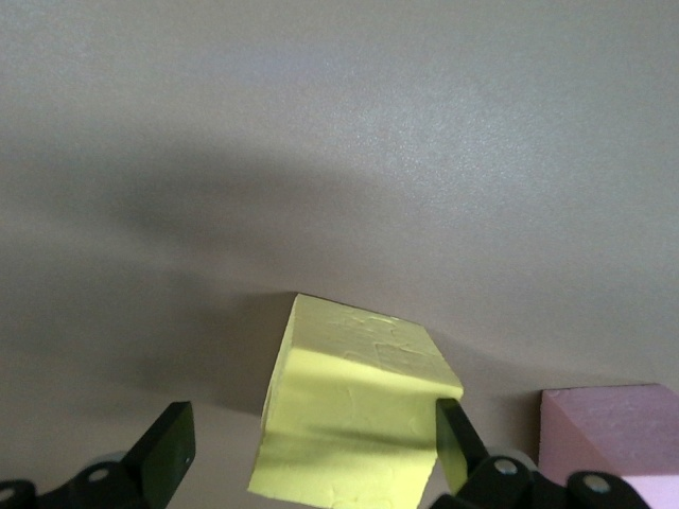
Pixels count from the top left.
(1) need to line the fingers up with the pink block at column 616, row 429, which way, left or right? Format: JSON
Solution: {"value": "right"}
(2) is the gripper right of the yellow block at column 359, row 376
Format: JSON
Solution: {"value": false}
